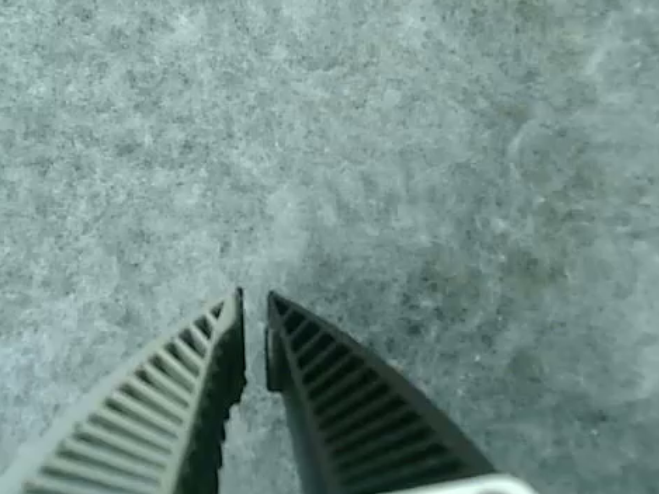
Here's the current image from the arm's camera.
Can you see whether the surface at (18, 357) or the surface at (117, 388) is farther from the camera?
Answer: the surface at (18, 357)
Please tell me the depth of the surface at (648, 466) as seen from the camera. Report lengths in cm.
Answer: 16.3 cm
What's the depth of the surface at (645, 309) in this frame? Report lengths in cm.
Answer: 16.9 cm
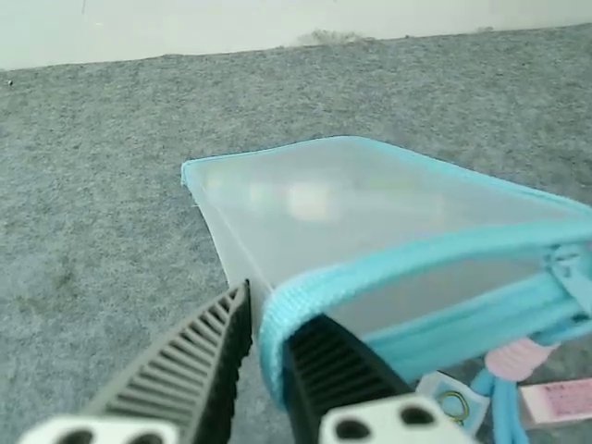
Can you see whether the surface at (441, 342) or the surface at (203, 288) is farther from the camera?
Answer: the surface at (203, 288)
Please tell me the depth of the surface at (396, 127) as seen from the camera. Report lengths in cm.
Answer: 28.4 cm
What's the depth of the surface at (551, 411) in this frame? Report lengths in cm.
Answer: 17.9 cm
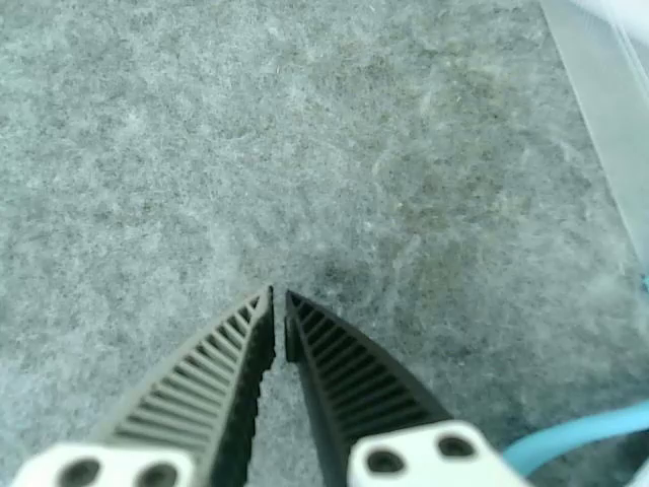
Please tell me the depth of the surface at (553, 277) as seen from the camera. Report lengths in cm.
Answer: 15.9 cm
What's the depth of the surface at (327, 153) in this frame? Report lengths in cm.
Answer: 17.2 cm
